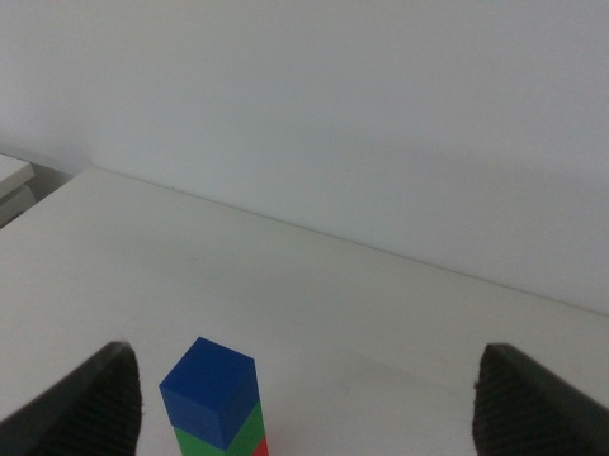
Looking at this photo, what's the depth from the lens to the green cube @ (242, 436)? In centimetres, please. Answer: roughly 41.6 centimetres
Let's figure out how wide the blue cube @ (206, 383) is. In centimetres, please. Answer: roughly 6.3 centimetres
